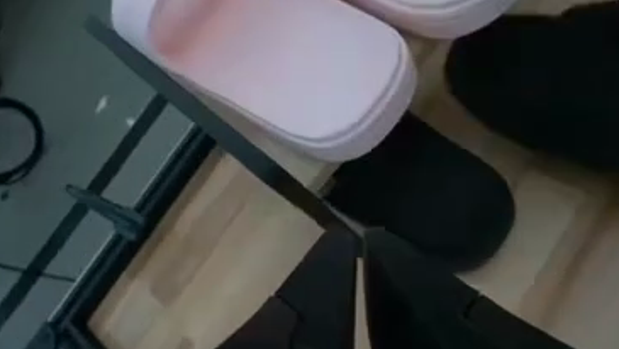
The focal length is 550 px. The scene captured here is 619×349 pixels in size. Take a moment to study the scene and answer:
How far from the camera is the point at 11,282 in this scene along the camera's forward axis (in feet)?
5.664

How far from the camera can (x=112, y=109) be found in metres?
1.847

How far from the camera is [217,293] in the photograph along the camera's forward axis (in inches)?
17.81

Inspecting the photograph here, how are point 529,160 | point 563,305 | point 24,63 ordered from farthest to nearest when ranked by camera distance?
point 24,63
point 529,160
point 563,305

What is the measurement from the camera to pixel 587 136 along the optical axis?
0.362 metres

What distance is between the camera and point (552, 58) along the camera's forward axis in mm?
391

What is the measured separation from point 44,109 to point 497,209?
6.463 ft

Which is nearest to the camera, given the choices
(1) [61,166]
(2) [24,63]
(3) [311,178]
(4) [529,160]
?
(3) [311,178]

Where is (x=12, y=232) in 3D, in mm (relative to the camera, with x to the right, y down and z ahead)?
(-984, 194, 1810)

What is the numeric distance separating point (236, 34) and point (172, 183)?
22.5 centimetres

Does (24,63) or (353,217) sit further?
(24,63)

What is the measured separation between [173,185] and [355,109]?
0.287 m

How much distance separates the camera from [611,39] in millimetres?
378

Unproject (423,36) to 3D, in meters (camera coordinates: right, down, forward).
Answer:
(0.059, -0.072, 0.286)

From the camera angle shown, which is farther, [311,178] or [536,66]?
[536,66]

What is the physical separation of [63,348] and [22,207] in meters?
1.567

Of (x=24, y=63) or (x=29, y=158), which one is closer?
(x=29, y=158)

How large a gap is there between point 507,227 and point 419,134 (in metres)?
0.093

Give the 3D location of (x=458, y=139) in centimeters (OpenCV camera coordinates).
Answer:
(11.5, -2.7, 42.3)

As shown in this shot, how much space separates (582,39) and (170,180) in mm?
356

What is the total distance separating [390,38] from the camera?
264mm

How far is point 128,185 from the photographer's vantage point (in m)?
1.689

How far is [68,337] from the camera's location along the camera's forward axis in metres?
0.471
